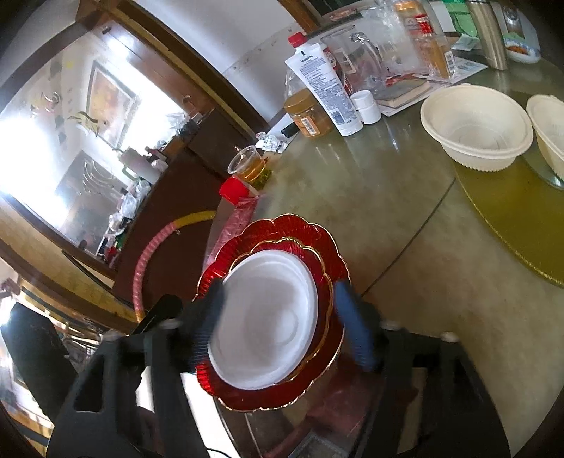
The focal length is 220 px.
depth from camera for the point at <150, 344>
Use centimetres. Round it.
The camera sees the point at <150, 344> at a depth of 6 cm.
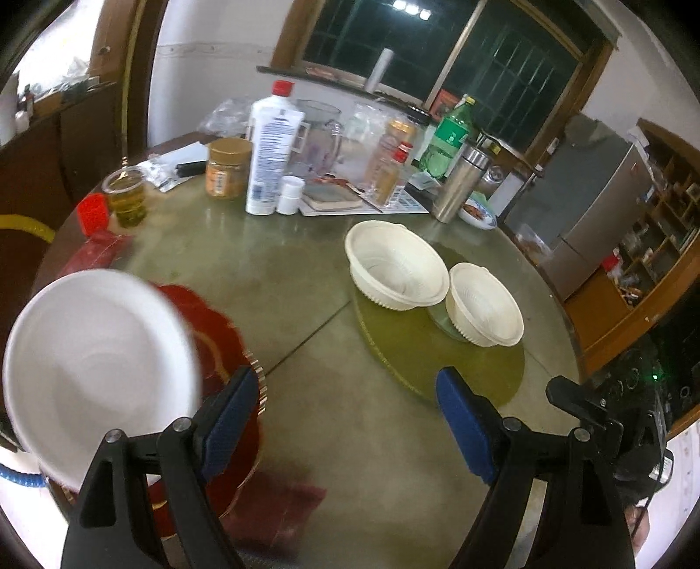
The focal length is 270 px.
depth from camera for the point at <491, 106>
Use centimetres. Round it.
The camera sees the point at <491, 106> at a depth of 131 cm.
